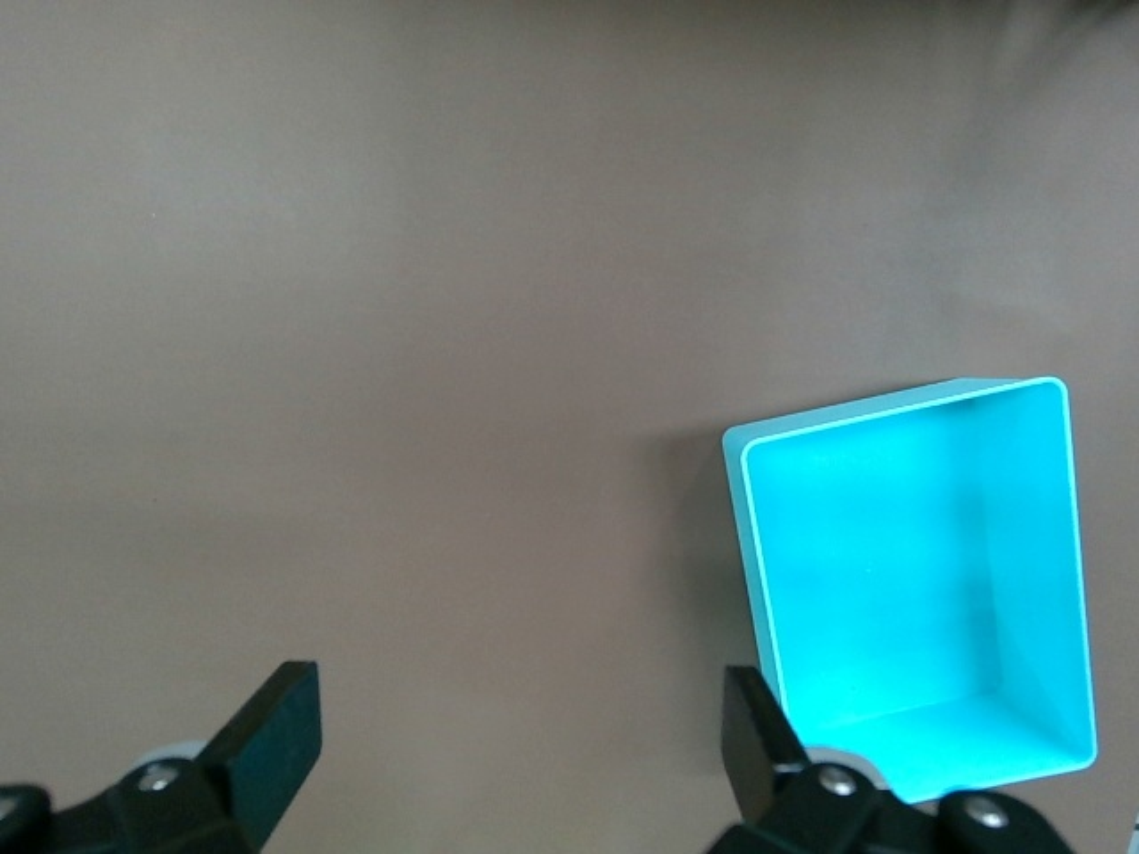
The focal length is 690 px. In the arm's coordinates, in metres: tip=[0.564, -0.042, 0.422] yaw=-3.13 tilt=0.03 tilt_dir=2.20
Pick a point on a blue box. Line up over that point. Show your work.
Blue box: pixel (908, 406)
Going straight down, the gripper lands at: (546, 430)
Gap right in the image ≈ 0.269 m
Gap up in the image ≈ 0.024 m
Image right, in the arm's axes = (cos(yaw), sin(yaw)) = (cos(-3.13), sin(-3.13)) = (-1.000, -0.012)
Image up, in the arm's axes = (-sin(yaw), cos(yaw)) = (0.012, -1.000)
Move = gap right × image right + gap up × image up = 0.269 × (-1.000, -0.012) + 0.024 × (0.012, -1.000) = (-0.269, -0.027) m
New position = tip + move = (0.564, -0.042) + (-0.269, -0.027) = (0.295, -0.069) m
Distance to move = √((-0.269)² + (-0.027)²) = 0.270 m
Lined up already (within 0.02 m)? 0.270 ≥ 0.02, so no
